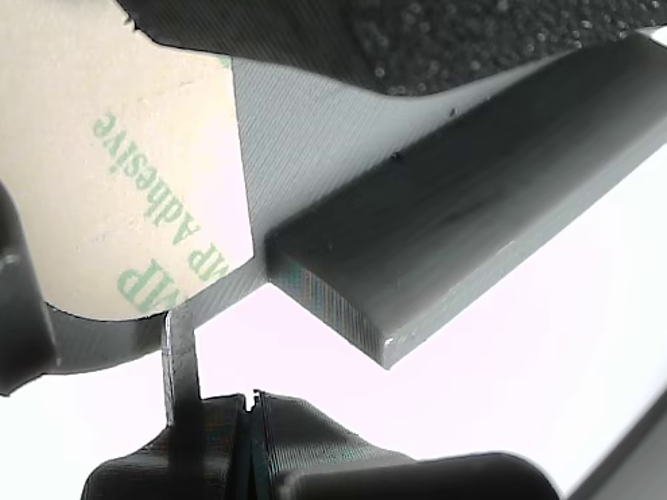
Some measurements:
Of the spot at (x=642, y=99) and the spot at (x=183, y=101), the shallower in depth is the spot at (x=183, y=101).
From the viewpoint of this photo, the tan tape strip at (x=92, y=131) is nine centimetres away.
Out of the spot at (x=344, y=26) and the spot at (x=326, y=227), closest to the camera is the spot at (x=344, y=26).
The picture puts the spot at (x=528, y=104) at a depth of fourteen centimetres.
